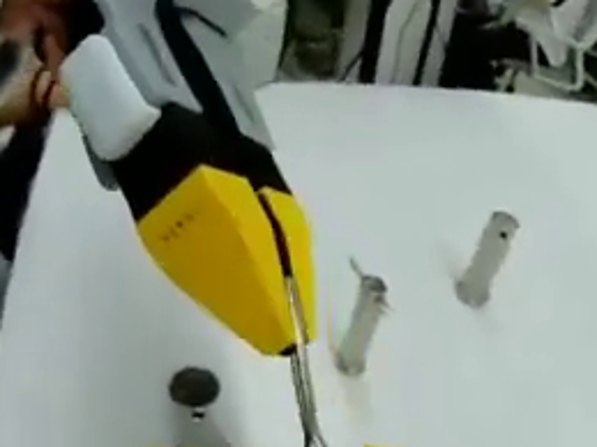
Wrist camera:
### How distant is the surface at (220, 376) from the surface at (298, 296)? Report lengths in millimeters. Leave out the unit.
141

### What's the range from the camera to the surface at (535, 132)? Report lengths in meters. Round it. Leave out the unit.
0.57

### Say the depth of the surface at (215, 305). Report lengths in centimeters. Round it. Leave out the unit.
12

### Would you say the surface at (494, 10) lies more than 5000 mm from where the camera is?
No.

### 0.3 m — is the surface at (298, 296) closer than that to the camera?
Yes.

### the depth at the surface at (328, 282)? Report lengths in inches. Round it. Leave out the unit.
12

